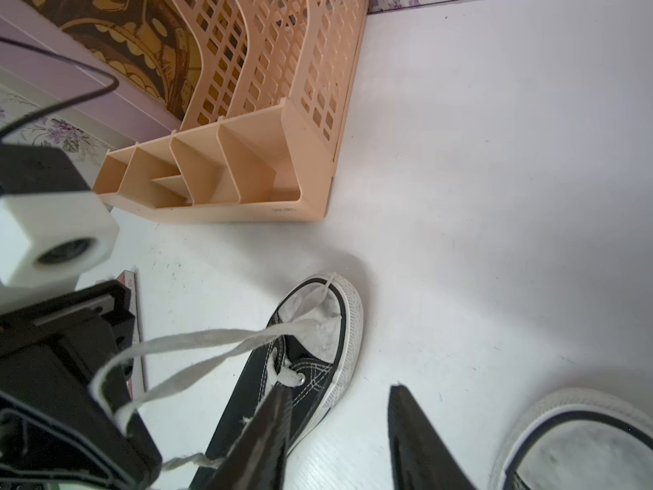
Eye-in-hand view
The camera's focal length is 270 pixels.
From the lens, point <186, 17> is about 32.5 cm away.
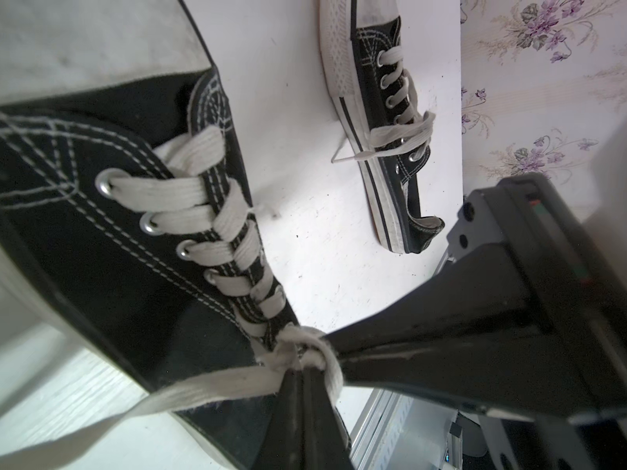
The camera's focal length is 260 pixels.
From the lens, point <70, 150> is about 7.1 cm away.
